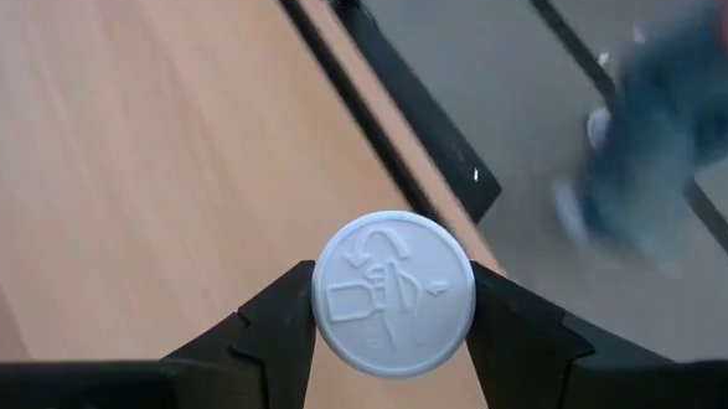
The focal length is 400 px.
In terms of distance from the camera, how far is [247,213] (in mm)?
212

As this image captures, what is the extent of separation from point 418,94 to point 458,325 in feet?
2.02

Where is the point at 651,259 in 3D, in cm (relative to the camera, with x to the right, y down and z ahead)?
(84.2, 16.2, 119.1)

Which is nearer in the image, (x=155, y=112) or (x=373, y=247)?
(x=373, y=247)

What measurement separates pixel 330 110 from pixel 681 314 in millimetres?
1357

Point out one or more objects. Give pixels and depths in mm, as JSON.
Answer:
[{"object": "white-capped medicine bottle", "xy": [393, 295], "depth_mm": 93}]

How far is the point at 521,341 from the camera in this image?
74 millimetres

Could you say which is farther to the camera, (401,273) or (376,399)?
(376,399)

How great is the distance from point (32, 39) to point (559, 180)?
1268 millimetres

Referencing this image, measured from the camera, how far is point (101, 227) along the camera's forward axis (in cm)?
20.4

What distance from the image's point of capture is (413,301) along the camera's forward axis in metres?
0.09

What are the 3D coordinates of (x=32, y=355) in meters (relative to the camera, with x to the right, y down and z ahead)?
(-0.159, 0.072, 0.187)

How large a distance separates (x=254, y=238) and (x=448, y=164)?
0.50 metres

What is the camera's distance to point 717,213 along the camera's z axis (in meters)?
1.25

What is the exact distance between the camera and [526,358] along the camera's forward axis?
7.2cm

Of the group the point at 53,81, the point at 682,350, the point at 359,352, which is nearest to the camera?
the point at 359,352

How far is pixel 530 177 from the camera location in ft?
4.00

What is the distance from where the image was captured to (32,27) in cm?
22.8
